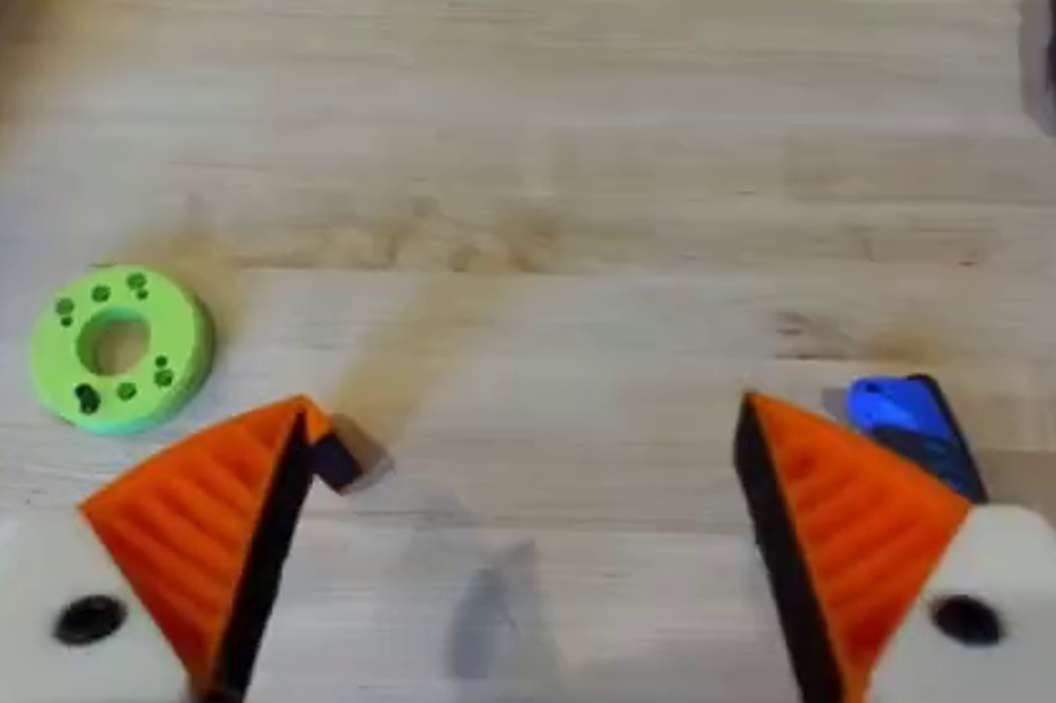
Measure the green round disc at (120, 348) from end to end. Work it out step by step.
Physical size ≈ 8.8 cm
Edges: (69, 422), (170, 278)
Size in pixels = √((170 - 69)² + (422 - 278)²) = 176 px
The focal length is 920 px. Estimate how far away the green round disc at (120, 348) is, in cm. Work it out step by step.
Depth = focal length · physical size / size in pixels = 920 · 8.8 / 176 = 46.0 cm
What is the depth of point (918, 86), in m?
0.530
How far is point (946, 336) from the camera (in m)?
0.480
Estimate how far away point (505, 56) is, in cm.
54.6
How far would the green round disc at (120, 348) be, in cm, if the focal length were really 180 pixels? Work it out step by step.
Depth = focal length · physical size / size in pixels = 180 · 8.8 / 176 = 9.0 cm
